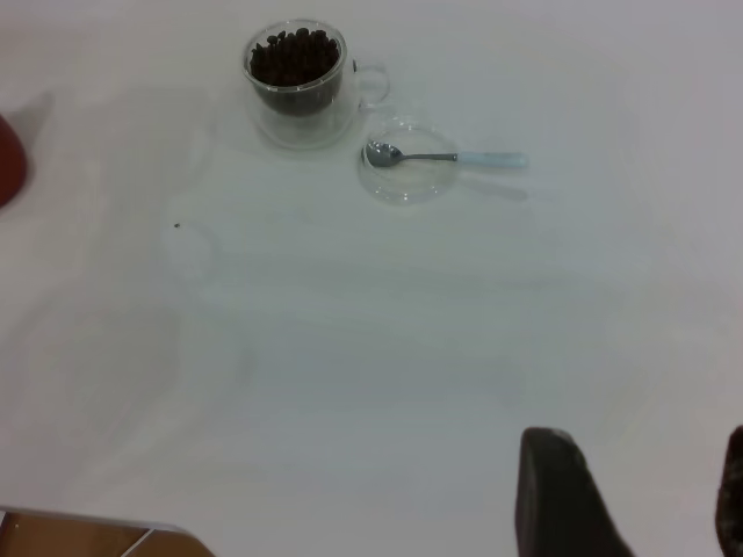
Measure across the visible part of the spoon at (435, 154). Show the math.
Actual size ≈ 13.6 cm
Edges: (366, 154), (526, 155)
Size in pixels = sqrt((526 - 366)^2 + (155 - 154)^2) = 160 px
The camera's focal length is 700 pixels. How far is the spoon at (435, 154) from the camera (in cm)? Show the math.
Depth = focal length * actual size / size in pixels = 700 * 13.6 / 160 = 59.5 cm
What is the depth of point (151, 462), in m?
0.48
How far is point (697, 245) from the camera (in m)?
0.54
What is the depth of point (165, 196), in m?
0.60
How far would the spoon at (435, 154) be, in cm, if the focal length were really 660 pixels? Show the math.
Depth = focal length * actual size / size in pixels = 660 * 13.6 / 160 = 56.1 cm
